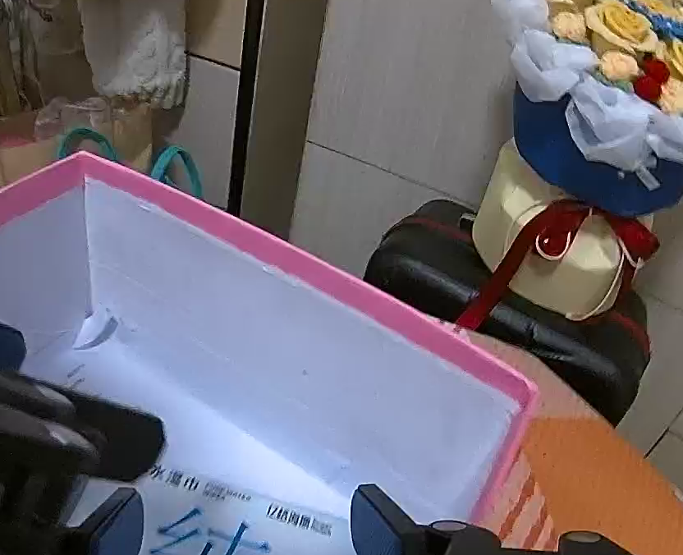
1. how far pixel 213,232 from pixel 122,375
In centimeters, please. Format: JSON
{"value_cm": 10.3}
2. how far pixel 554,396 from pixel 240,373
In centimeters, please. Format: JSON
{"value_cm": 21.8}
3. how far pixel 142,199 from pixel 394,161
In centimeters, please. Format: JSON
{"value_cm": 66.8}
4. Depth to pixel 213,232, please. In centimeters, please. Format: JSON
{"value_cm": 22.4}
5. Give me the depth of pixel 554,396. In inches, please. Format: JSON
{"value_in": 14.6}
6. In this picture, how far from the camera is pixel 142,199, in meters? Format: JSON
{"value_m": 0.236}
